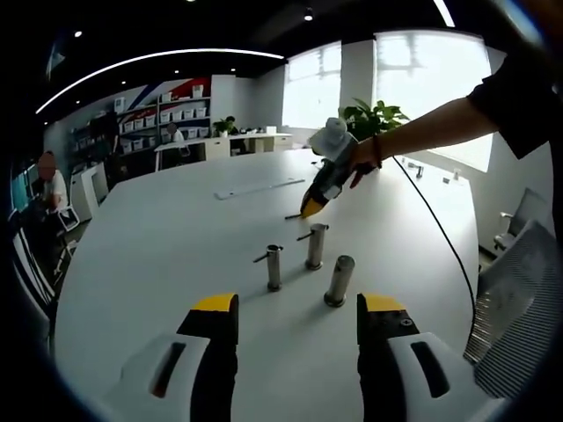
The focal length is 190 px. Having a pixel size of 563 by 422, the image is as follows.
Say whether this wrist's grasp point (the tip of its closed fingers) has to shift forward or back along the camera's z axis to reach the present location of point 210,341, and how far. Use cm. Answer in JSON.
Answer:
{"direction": "back", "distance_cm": 5.6}

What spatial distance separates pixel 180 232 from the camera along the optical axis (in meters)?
0.315

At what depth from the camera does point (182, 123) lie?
3.852 meters

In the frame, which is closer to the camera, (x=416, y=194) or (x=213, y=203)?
(x=213, y=203)

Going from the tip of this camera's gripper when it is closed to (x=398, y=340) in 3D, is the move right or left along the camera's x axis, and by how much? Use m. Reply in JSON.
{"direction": "right", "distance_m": 0.040}

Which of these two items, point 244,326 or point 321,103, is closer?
point 244,326

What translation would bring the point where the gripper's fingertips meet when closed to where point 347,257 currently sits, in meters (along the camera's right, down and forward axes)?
(0.052, -0.015, 0.066)

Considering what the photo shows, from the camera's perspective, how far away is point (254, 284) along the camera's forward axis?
0.224 m

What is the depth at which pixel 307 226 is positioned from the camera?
0.359 meters

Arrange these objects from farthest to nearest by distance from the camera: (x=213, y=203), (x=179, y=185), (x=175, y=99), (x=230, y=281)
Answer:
(x=175, y=99) → (x=179, y=185) → (x=213, y=203) → (x=230, y=281)

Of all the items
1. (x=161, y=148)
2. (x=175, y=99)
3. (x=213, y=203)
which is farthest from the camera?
(x=175, y=99)

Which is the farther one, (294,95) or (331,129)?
(294,95)

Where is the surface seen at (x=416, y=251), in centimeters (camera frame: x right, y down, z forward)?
(23.0, 7.0, 28.9)

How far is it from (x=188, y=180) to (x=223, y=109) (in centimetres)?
500.1

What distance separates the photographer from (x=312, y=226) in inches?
9.24

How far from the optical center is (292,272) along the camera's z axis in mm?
247

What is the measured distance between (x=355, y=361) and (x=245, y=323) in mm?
121

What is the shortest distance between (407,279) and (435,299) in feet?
0.187

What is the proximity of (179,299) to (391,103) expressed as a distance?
2.897 m

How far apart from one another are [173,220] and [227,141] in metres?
2.693

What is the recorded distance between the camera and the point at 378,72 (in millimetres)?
1936

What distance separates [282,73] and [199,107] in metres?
2.412

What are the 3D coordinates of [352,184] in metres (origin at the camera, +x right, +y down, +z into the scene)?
(0.128, -0.066, 0.389)

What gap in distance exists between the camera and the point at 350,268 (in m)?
0.173

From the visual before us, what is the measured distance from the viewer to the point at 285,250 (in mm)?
292

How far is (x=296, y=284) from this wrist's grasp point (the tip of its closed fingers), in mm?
118

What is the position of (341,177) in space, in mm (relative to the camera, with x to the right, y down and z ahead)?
(88, -68, 327)
